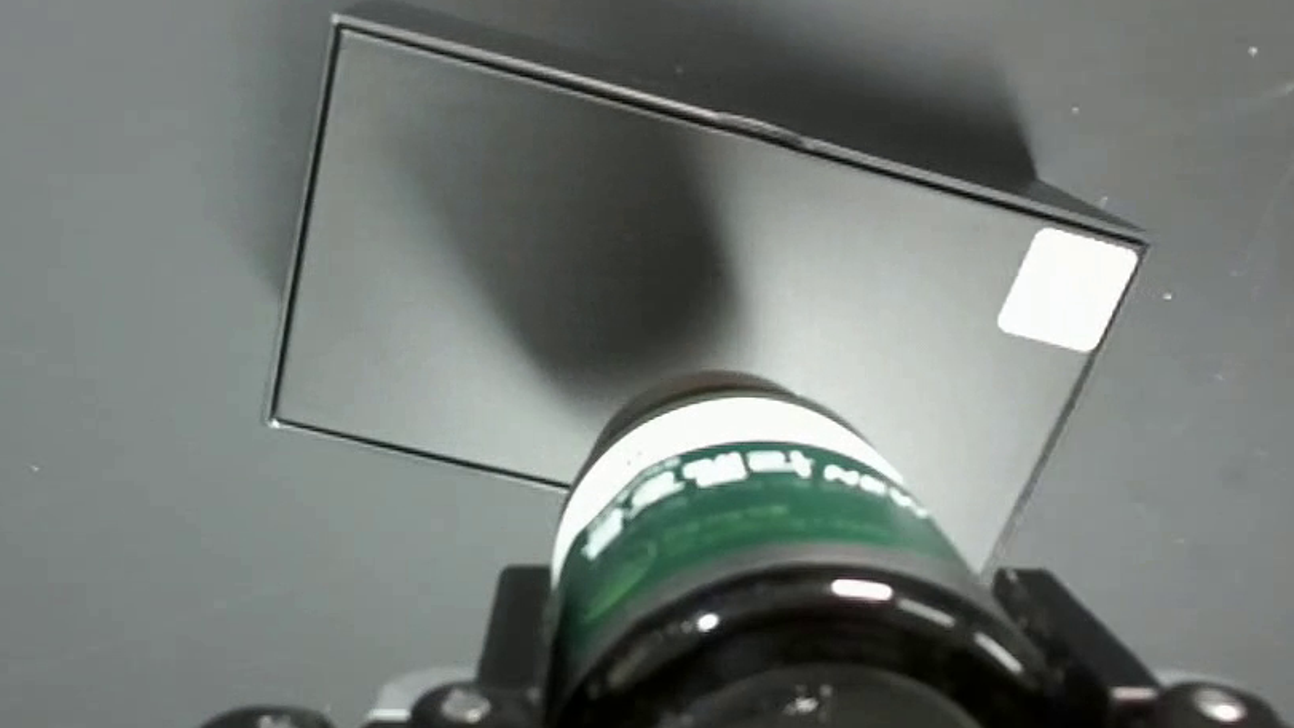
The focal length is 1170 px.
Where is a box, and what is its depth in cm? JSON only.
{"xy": [591, 232], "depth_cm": 28.0}
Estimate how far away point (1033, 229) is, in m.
0.282
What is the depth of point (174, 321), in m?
0.366
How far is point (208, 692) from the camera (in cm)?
42.9
